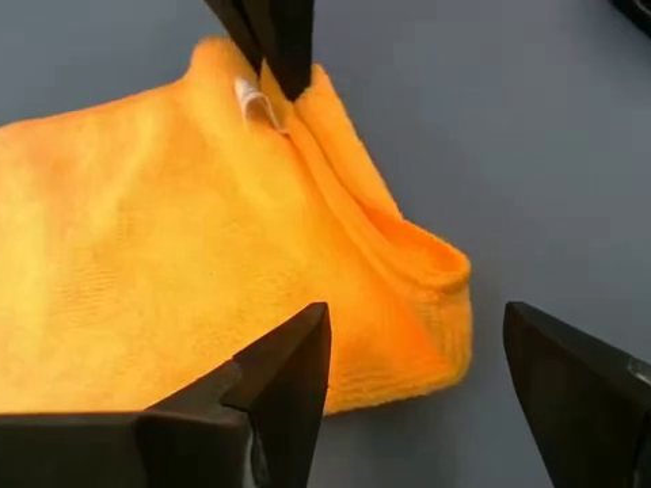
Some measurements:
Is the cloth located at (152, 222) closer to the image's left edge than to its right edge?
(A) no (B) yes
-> B
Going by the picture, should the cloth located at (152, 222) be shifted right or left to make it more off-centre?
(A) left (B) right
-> A
